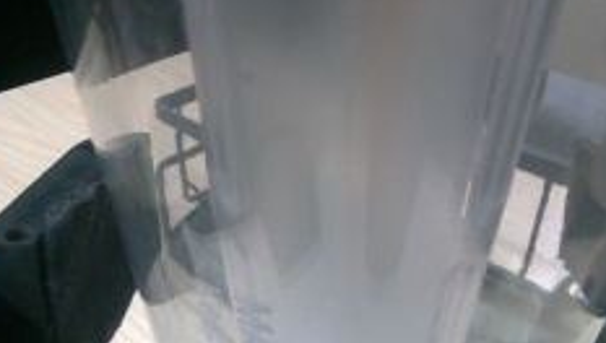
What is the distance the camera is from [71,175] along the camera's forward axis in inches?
3.09

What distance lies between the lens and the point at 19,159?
0.42m

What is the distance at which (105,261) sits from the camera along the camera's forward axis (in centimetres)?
7.9

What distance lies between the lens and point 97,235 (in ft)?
0.25

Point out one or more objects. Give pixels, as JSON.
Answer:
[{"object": "cup", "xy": [370, 120]}]

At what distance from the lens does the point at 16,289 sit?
0.216ft

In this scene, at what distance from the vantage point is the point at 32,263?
6.5 centimetres
